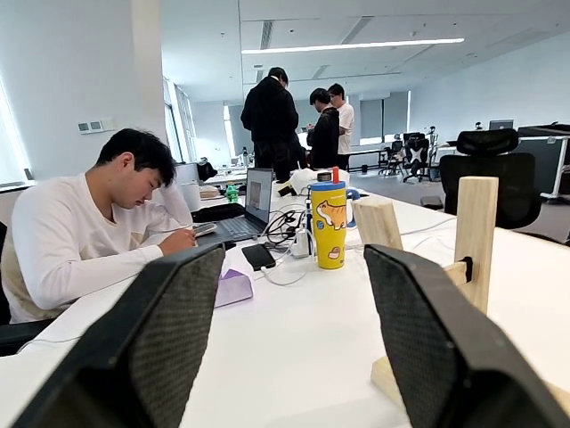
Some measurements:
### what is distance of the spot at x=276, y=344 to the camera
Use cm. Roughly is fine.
About 42cm.

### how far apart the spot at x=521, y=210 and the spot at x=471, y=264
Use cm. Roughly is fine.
About 153cm.

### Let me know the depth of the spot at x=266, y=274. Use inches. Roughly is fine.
About 26in.

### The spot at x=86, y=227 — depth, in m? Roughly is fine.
About 0.75m.

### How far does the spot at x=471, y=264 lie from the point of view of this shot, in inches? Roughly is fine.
About 12in.

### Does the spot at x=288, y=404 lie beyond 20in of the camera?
Nope.

